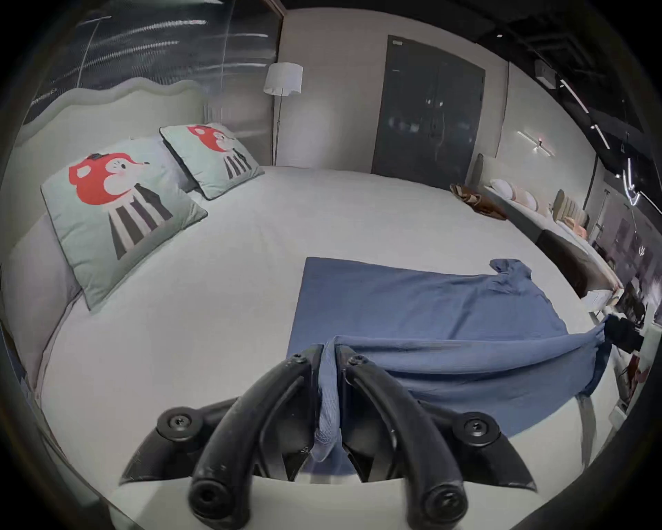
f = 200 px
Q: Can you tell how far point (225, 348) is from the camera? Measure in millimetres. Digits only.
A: 211
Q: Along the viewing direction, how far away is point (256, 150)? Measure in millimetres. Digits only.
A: 1881
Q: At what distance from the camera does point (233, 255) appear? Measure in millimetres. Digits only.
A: 362
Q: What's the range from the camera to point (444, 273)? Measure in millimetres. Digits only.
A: 366
